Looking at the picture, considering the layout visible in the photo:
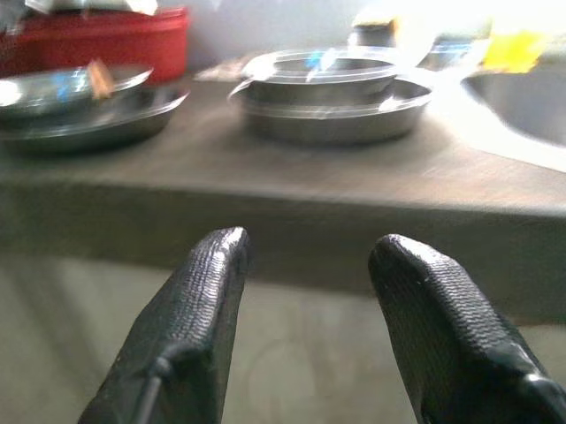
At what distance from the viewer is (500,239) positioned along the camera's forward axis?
195 millimetres

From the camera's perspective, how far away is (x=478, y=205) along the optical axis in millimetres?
193

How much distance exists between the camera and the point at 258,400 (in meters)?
0.389

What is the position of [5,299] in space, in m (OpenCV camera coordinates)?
(-0.266, 0.083, 0.339)

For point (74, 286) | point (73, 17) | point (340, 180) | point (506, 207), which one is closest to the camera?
point (506, 207)

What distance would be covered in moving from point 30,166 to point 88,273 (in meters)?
0.111

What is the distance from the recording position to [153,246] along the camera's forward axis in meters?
0.271

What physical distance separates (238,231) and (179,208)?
0.163 meters

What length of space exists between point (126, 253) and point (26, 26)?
16.81 inches

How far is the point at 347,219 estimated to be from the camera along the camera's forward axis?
0.700 ft

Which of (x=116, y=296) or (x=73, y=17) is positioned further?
(x=73, y=17)

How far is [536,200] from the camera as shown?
0.633ft

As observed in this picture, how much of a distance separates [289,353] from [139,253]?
0.532 ft

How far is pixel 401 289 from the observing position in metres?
0.081

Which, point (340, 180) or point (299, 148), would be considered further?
point (299, 148)

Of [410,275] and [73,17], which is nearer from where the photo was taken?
[410,275]

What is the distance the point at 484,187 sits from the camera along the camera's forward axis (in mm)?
210

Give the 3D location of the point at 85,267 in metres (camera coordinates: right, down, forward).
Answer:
(-0.184, 0.051, 0.328)

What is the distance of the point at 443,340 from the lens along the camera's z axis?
0.063 meters

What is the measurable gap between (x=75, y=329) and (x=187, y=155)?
0.857 feet

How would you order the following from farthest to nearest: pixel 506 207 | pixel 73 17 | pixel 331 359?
pixel 73 17, pixel 331 359, pixel 506 207

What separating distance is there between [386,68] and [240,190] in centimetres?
18.7

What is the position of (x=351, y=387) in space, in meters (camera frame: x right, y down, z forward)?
(0.062, 0.164, 0.333)
